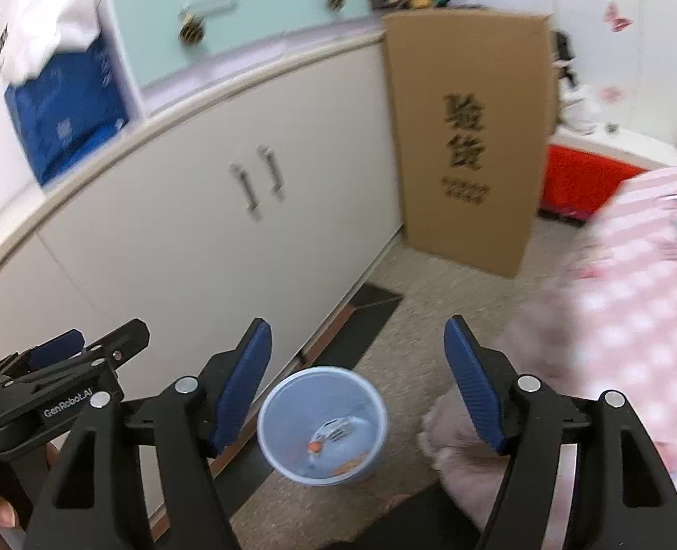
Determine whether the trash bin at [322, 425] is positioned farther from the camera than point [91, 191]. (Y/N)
Y.
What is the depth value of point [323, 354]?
The distance from the camera to point [323, 354] is 94.8 centimeters.
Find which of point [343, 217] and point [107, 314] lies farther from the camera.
Between point [107, 314] and point [343, 217], the one that lies farther from the camera is point [343, 217].
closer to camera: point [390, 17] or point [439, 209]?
Between point [390, 17] and point [439, 209], the lens is nearest to point [390, 17].
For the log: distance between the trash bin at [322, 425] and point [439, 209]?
The distance of the trash bin at [322, 425] from point [439, 209] is about 73.3 centimeters.
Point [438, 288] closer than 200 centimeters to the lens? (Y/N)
Y.
